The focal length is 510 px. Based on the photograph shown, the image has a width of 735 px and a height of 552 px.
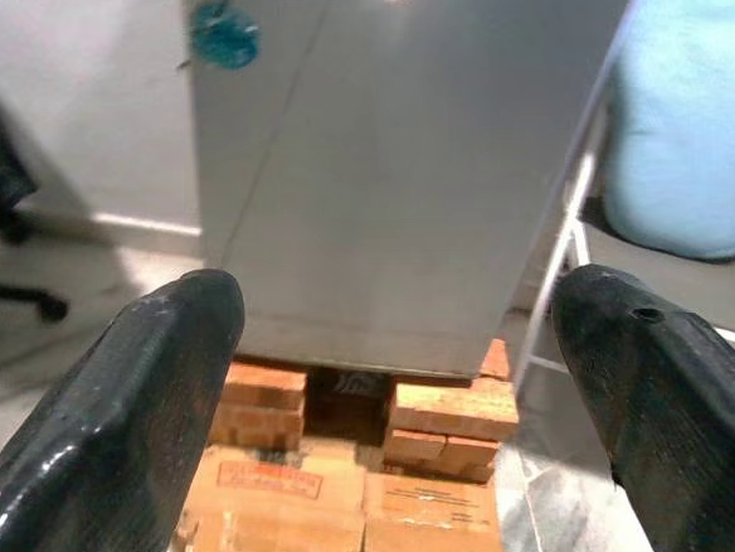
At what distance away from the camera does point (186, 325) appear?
75 mm

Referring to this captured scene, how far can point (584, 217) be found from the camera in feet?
3.057

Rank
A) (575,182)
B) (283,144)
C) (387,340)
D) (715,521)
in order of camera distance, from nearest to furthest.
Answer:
(715,521) < (283,144) < (387,340) < (575,182)

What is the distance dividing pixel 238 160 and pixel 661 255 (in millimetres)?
731

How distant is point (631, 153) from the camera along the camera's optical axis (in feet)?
2.762

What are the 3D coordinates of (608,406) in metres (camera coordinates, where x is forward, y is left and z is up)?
(0.082, -0.039, -0.021)

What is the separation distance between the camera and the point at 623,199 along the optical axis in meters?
0.861

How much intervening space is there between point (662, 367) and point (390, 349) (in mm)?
750

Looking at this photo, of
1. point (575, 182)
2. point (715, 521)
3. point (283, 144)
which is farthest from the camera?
point (575, 182)

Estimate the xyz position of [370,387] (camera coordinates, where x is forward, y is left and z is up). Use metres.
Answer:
(1.066, -0.007, -0.233)

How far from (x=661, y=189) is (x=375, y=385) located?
645 millimetres

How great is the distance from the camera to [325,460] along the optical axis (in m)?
0.934

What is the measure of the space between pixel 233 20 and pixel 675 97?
0.700m

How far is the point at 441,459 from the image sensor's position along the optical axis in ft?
2.947

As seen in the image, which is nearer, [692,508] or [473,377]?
[692,508]

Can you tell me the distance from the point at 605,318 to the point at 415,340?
2.369 feet

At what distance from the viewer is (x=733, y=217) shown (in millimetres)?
847

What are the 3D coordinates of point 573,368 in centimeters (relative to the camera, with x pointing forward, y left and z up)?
(9.6, -3.9, -1.7)

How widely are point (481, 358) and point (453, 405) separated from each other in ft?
0.299

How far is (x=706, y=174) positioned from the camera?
2.732 feet

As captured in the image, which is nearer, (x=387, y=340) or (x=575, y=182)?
(x=387, y=340)

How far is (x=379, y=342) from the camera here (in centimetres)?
80.3
